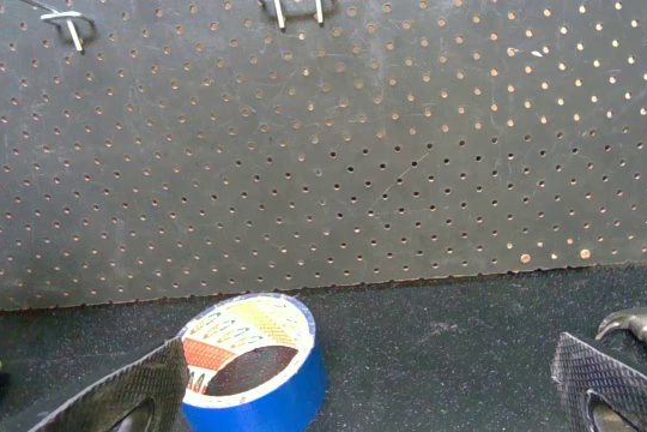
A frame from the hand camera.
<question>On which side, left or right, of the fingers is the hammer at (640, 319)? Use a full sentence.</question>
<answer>Relative to the gripper, the hammer at (640, 319) is on the right.</answer>
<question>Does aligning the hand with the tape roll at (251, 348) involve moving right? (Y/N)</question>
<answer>N.</answer>
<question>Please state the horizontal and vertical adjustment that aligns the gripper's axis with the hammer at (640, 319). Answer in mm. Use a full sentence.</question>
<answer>To center the hammer at (640, 319) on the tool axis, the gripper moves 185 mm right and 116 mm down.</answer>
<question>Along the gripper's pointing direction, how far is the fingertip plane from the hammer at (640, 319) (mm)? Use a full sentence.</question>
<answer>Depth-wise, along the approach, the hammer at (640, 319) lies in front of the fingers by 136 mm.</answer>
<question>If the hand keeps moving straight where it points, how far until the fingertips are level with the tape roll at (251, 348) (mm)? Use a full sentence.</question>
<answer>The tape roll at (251, 348) lies ahead of the gripper tips, along the gripper axis, by 139 mm.</answer>
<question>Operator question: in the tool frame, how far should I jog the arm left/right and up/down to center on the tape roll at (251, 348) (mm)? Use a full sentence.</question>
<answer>The sideways and vertical offset from the gripper's axis to the tape roll at (251, 348) is 93 mm left and 152 mm down.</answer>
